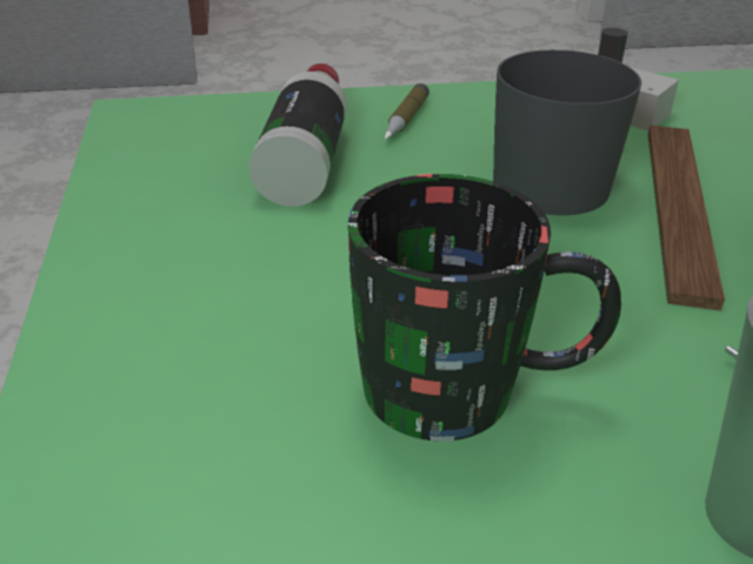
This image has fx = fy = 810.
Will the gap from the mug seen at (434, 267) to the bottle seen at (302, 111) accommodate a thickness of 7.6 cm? yes
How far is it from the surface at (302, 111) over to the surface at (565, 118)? 18.5 cm
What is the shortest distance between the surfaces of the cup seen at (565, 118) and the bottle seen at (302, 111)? 11.6 cm
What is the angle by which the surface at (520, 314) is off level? 87 degrees
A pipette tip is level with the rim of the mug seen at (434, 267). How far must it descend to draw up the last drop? 10.0 cm
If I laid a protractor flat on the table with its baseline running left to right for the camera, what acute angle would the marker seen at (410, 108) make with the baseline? 71 degrees
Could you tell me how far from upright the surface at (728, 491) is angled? 5 degrees
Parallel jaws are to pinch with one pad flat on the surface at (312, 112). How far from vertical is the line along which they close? 24 degrees
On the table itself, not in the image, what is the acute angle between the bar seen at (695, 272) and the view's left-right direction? 78 degrees
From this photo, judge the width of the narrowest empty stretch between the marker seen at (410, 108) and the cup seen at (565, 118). 9.2 cm
